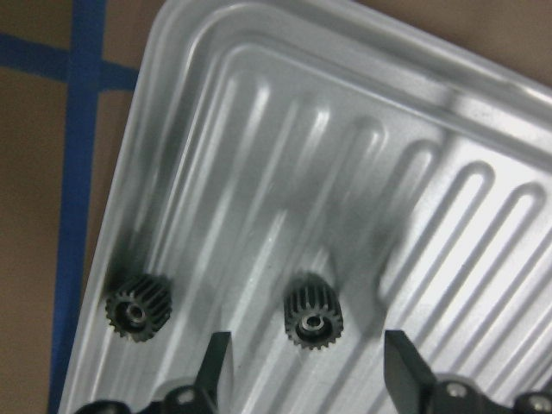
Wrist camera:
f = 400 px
**Question:** What's the depth of point (523, 253) in this frame? I need it in cm. No need to be exact. Write numbers in words.
**Answer:** Fourteen centimetres.

**Question:** Am I right that point (266, 150) is closer to the camera than point (19, 264), or not? Write 1 for yes and 0 for no.
**Answer:** 1

**Question:** How far into the scene is point (518, 247), counting from the camera? I need it in cm. No need to be exact. Write numbers in words.
**Answer:** Fourteen centimetres.

**Question:** Can you measure point (65, 131) to point (523, 253)? I need it in cm. No need to be exact. Write numbers in words.
**Answer:** Sixteen centimetres.

